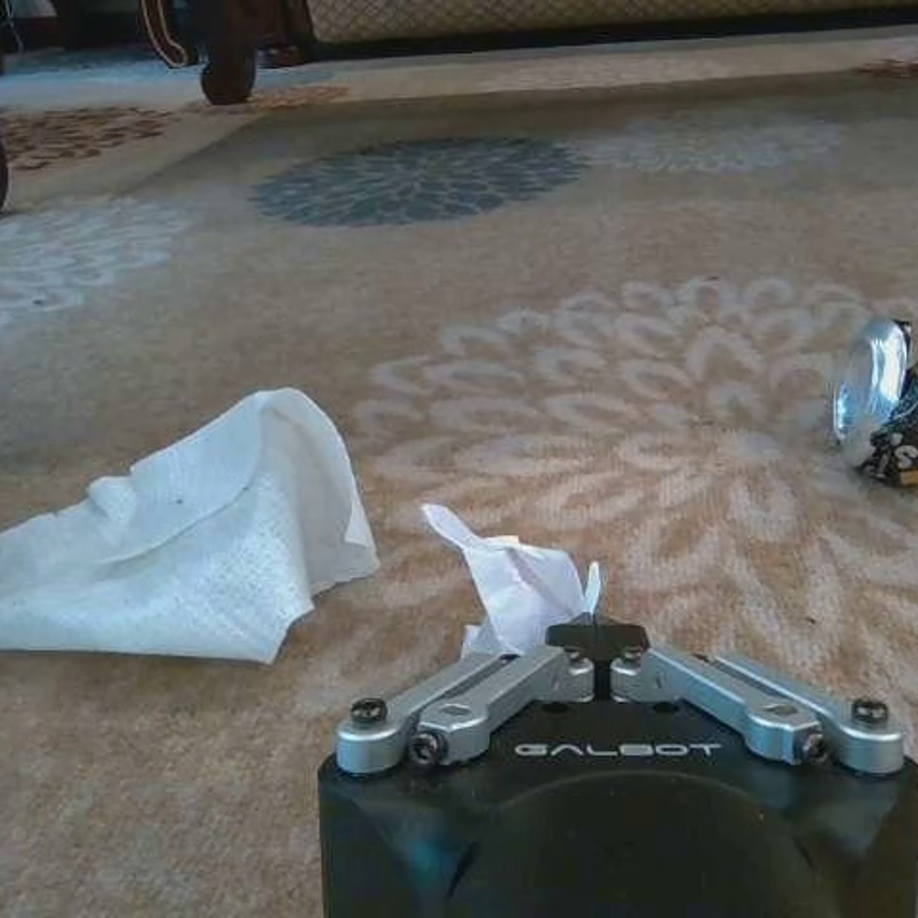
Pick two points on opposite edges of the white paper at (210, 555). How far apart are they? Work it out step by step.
Physical size ≈ 13.2 cm
Opposite edges: (40, 649), (353, 477)
Size in pixels = √((353 - 40)² + (649 - 477)²) = 357 px
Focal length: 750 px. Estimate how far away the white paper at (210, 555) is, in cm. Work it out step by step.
Distance = focal length × physical size / size in pixels = 750 × 13.2 / 357 = 27.7 cm
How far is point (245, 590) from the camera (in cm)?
26.3
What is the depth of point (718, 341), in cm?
45.7
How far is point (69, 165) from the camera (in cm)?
101.3
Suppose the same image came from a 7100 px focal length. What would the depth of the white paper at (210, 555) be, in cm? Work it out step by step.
Distance = focal length × physical size / size in pixels = 7100 × 13.2 / 357 = 262.5 cm
